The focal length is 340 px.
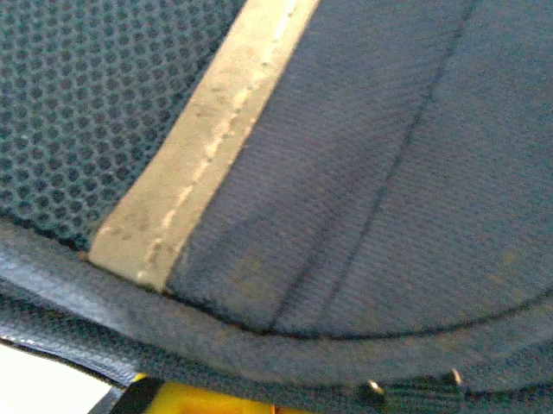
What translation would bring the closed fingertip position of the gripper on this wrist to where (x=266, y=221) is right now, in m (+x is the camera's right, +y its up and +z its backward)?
(-0.003, 0.034, 0.022)

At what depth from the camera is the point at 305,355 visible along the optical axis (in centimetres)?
6.1

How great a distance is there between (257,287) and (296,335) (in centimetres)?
1.2

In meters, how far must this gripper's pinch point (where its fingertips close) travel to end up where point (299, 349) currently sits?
0.033

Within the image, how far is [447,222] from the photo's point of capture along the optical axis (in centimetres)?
7.1

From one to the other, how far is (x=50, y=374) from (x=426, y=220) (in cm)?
19.3

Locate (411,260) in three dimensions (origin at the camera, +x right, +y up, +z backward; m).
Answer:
(0.027, -0.010, -0.068)

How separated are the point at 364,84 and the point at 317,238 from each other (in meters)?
0.038

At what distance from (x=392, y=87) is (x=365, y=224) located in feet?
0.110

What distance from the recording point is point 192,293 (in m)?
0.068

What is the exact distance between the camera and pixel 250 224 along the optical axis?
71 mm

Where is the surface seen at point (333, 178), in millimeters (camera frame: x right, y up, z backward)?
(12, 7, -74)

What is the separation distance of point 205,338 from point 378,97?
6.4 cm

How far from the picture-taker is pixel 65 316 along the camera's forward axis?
0.073 m

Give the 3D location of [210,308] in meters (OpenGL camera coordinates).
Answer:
(-0.013, -0.020, -0.067)

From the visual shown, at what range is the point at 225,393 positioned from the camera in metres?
0.059

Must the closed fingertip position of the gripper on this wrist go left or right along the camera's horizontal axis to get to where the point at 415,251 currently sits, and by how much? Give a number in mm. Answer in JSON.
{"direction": "right", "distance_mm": 28}

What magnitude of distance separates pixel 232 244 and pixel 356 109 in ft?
0.135

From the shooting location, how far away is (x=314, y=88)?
0.257 feet

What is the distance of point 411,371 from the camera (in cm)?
6.1

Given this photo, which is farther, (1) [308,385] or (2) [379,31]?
(2) [379,31]

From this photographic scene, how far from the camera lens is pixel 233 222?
0.234ft
